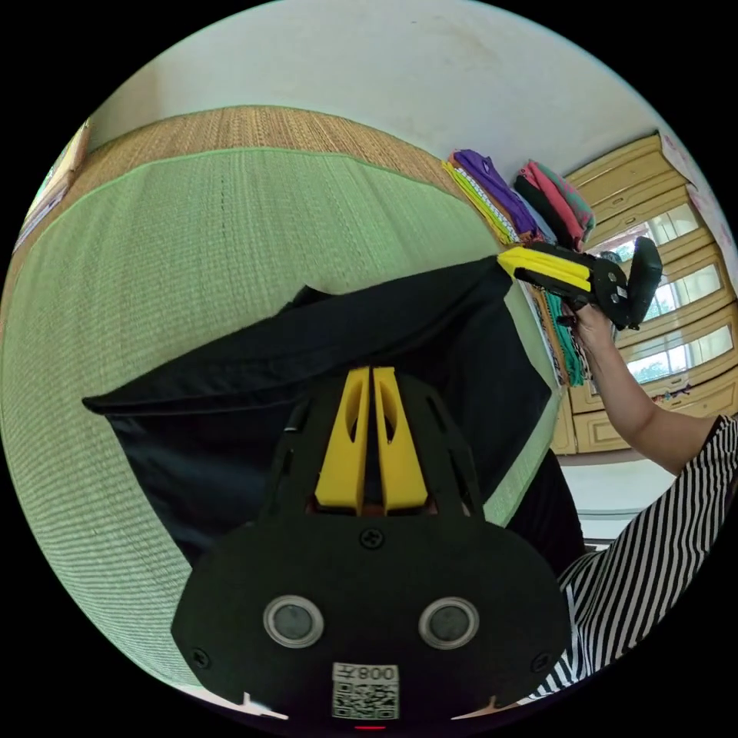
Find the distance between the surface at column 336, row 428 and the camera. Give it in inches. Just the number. 3.3
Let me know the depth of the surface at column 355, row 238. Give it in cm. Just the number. 24.9
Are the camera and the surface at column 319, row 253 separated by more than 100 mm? Yes.
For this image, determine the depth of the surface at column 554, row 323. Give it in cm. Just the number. 51.0
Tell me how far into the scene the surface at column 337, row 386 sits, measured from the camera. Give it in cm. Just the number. 10.6
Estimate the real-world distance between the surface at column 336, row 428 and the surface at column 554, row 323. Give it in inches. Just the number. 29.0
